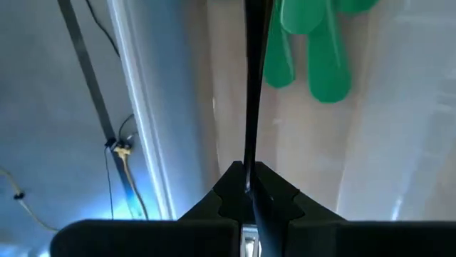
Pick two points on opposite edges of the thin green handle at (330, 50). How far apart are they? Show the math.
Actual size ≈ 1.8 cm
Edge pixels: (308, 55), (344, 48)
Apparent size = √((344 − 308)² + (55 − 48)²) = 37 px
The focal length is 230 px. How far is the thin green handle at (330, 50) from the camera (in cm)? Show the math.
Distance = focal length × actual size ÷ apparent size = 230 × 1.8 ÷ 37 = 11.2 cm
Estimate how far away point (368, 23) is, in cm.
11.0
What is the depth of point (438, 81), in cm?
11.3
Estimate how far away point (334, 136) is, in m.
0.139
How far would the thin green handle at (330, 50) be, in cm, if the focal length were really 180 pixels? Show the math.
Distance = focal length × actual size ÷ apparent size = 180 × 1.8 ÷ 37 = 8.8 cm
